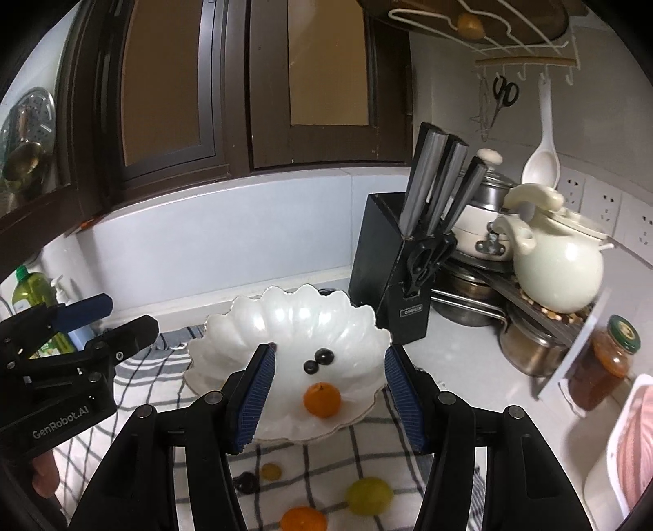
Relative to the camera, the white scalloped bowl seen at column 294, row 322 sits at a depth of 43 centimetres.
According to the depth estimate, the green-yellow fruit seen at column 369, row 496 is 17 centimetres from the camera.
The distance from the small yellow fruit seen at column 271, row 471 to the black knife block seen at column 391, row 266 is 29 centimetres.
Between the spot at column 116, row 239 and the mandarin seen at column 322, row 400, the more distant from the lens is the spot at column 116, row 239.
